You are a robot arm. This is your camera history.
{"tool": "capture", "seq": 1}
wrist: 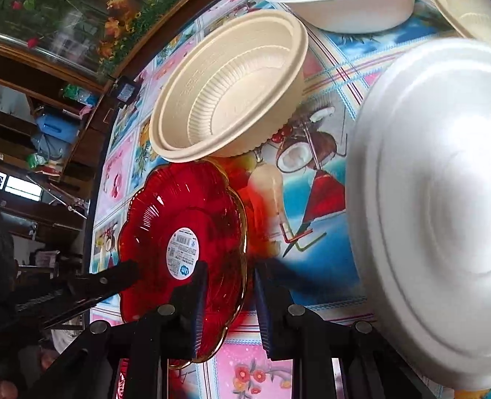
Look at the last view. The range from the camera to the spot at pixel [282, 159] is 5.6in.
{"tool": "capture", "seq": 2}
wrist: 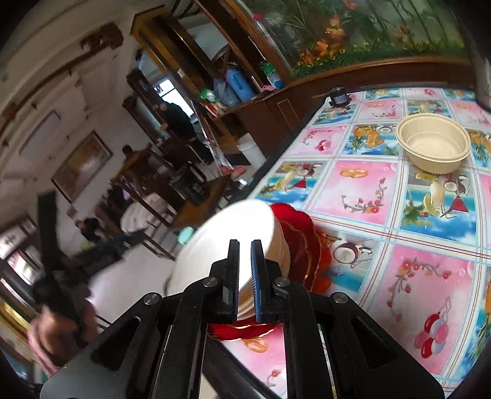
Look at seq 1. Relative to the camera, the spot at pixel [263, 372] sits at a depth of 4.1in.
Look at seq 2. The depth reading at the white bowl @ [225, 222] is 9.1in.
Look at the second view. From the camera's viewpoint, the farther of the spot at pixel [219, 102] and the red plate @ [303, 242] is the spot at pixel [219, 102].
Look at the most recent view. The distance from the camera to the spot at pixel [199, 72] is 69.5in.
